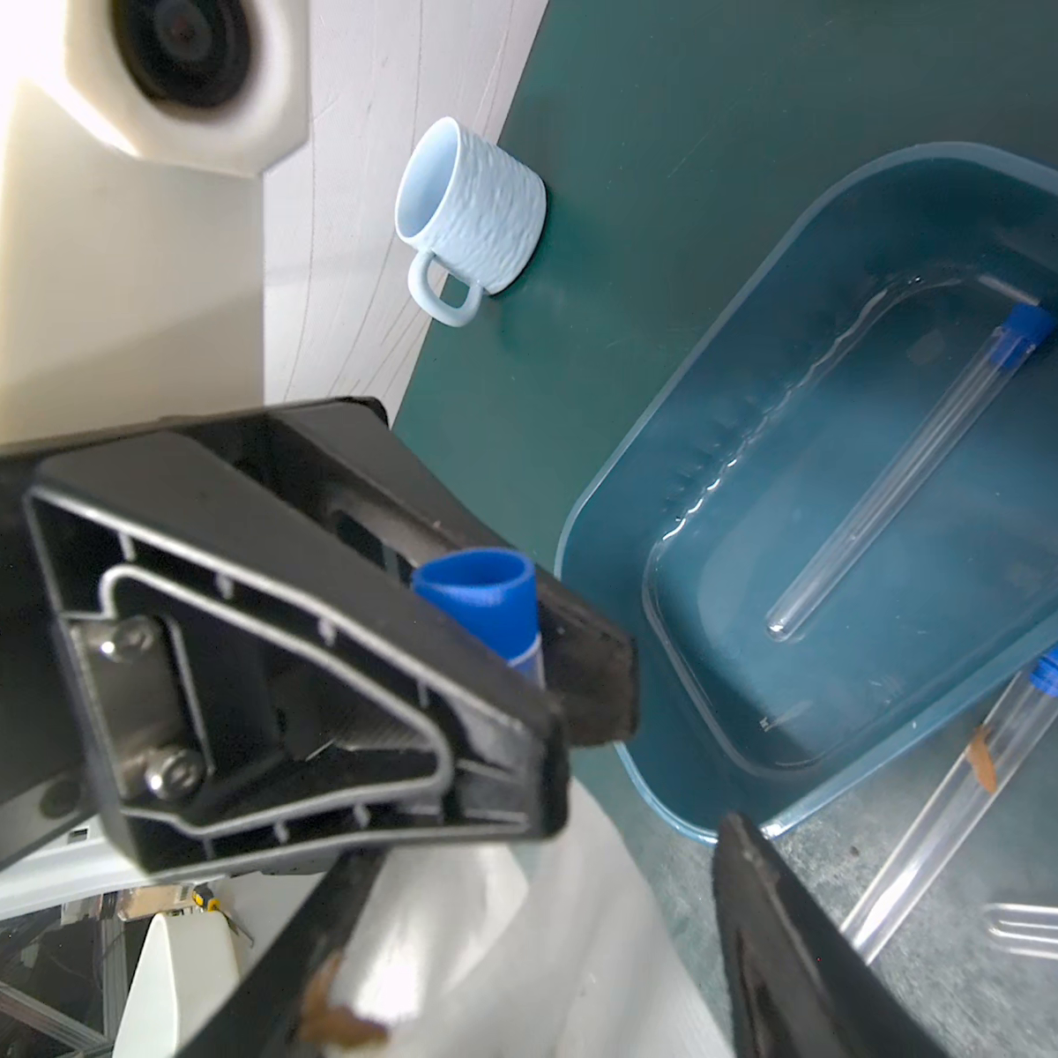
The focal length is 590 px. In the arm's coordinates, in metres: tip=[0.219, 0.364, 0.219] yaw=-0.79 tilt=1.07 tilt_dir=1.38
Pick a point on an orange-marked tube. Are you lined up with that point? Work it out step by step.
Orange-marked tube: at (963, 788)
Spot straight below the gripper: (936, 797)
Gap right in the image ≈ 0.009 m
Gap up in the image ≈ 0.004 m
Image right, in the arm's axes = (cos(yaw), sin(yaw)) = (cos(-0.79), sin(-0.79)) = (0.704, -0.710)
Image up, in the arm's axes = (-sin(yaw), cos(yaw)) = (0.710, 0.704)
Move = gap right * image right + gap up * image up = 0.009 * (0.704, -0.710) + 0.004 * (0.710, 0.704) = (0.009, -0.004) m
Target = tip + move = (0.219, 0.364) + (0.009, -0.004) = (0.228, 0.360) m
Distance to move = sqrt(0.009^2 + (-0.004)^2) = 0.010 m
Lined up (within 0.02 m)? 0.010 < 0.02, so yes
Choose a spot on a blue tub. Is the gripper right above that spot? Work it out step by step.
Blue tub: at (685, 411)
Spot straight below the gripper: (936, 797)
Gap right in the image ≈ -0.061 m
Gap up in the image ≈ 0.157 m
Image right, in the arm's axes = (cos(yaw), sin(yaw)) = (cos(-0.79), sin(-0.79)) = (0.704, -0.710)
Image up, in the arm's axes = (-sin(yaw), cos(yaw)) = (0.710, 0.704)
Move = gap right * image right + gap up * image up = -0.061 * (0.704, -0.710) + 0.157 * (0.710, 0.704) = (0.069, 0.154) m
Target = tip + move = (0.219, 0.364) + (0.069, 0.154) = (0.288, 0.518) m
Distance to move = sqrt(0.069^2 + 0.154^2) = 0.169 m
Lined up (within 0.02 m)? 0.169 >= 0.02, so no
